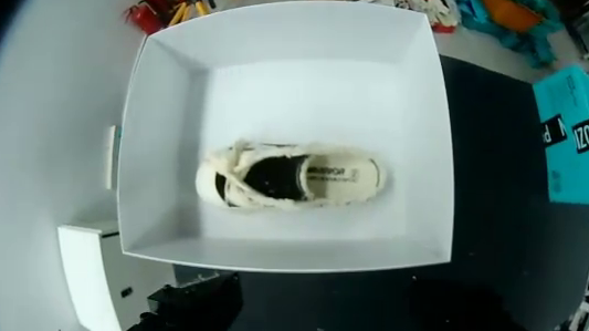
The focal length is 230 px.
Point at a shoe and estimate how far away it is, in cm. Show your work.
Location: (246, 175)
Edges: (289, 208), (291, 145)
Span in pixels = √((291 − 289)² + (208 − 145)²) = 63 px
True span ≈ 7.1 cm
Depth = focal length × true span ÷ span in pixels = 230 × 7.1 ÷ 63 = 25.9 cm
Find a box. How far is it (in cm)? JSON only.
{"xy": [306, 72], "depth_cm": 34.3}
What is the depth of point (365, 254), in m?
0.259
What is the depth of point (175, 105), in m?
0.310
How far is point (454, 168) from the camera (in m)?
0.349
